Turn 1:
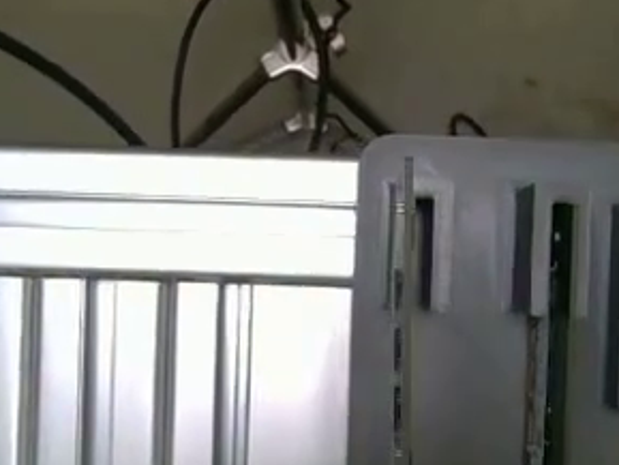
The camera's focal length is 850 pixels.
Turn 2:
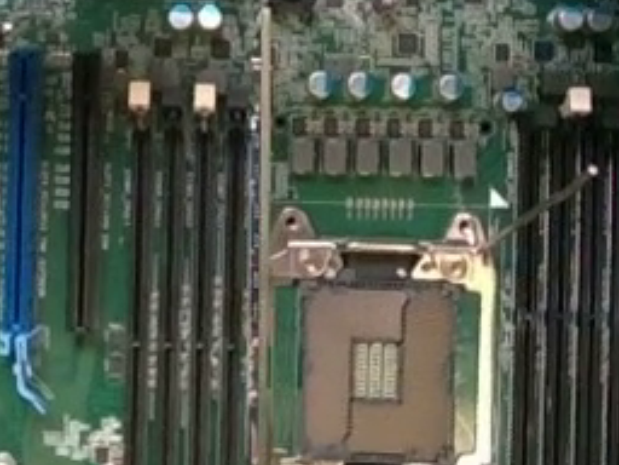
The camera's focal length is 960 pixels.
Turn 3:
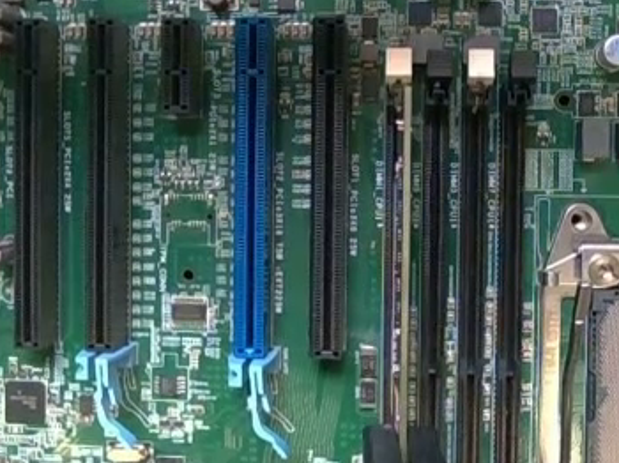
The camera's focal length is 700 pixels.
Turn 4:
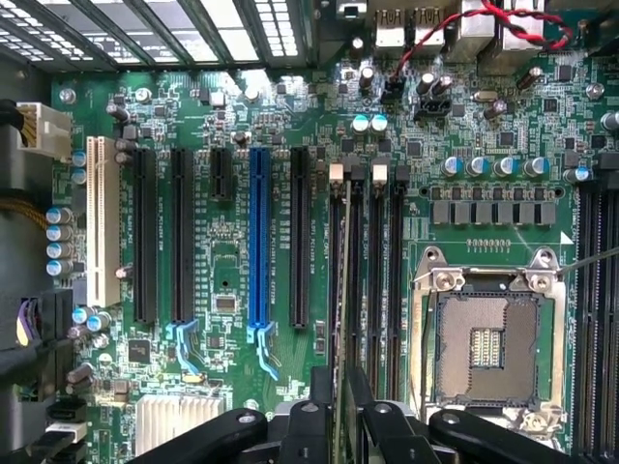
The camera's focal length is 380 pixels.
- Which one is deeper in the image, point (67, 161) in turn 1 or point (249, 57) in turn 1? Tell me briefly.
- Probably point (249, 57) in turn 1.
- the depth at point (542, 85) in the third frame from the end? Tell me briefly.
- About 31.3 cm from the camera.
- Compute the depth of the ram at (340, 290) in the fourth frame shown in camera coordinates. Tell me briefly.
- Approximately 19.5 cm.
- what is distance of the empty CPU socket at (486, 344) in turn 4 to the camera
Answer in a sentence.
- The depth is 19.3 cm.
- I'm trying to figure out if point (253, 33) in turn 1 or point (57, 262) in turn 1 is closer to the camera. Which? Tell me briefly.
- Point (57, 262) in turn 1.
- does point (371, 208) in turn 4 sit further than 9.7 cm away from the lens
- Yes
